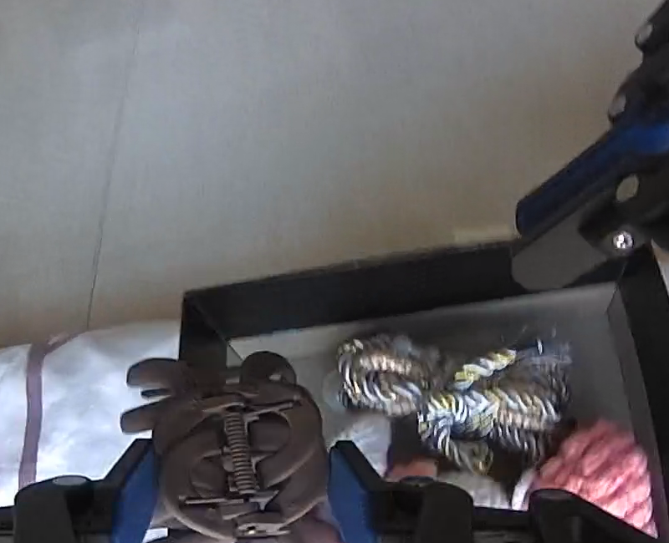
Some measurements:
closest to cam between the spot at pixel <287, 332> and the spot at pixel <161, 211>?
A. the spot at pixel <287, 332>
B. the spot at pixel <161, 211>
A

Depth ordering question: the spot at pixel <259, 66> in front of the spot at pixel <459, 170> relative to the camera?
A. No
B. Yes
A

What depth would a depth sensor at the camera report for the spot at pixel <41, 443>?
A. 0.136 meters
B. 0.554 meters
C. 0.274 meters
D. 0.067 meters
C

